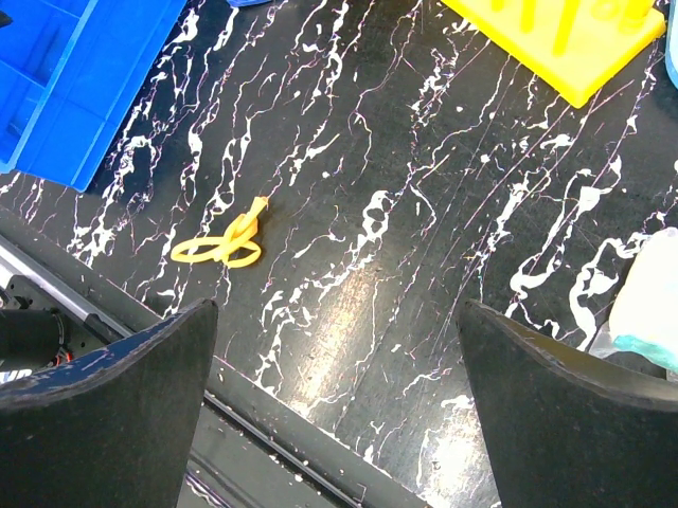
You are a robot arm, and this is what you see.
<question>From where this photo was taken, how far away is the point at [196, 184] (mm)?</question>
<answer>~424 millimeters</answer>
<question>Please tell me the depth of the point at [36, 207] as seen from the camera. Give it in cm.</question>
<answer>~50.6 centimeters</answer>
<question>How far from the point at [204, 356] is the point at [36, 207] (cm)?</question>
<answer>~50.7 centimeters</answer>
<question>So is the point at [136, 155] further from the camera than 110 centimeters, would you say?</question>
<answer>No</answer>
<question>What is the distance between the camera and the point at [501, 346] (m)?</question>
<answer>~0.109 meters</answer>
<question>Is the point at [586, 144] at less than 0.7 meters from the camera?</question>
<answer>Yes</answer>
